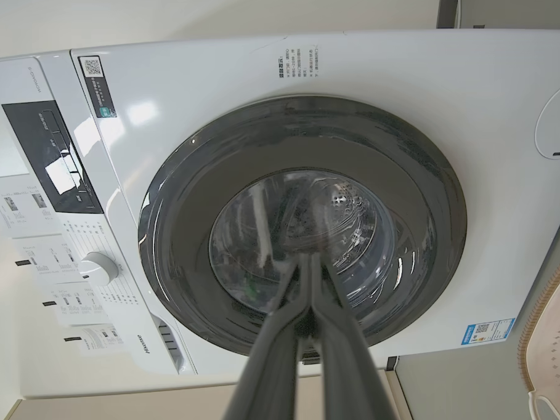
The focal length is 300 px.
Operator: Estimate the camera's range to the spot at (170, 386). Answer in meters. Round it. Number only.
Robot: 1.50
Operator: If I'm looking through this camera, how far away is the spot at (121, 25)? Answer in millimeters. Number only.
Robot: 888
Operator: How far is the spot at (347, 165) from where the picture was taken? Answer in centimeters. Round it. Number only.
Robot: 41
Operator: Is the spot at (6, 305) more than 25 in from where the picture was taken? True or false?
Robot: true
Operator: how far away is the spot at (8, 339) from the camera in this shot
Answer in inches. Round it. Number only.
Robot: 52
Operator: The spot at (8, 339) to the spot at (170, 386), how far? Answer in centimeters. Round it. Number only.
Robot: 72
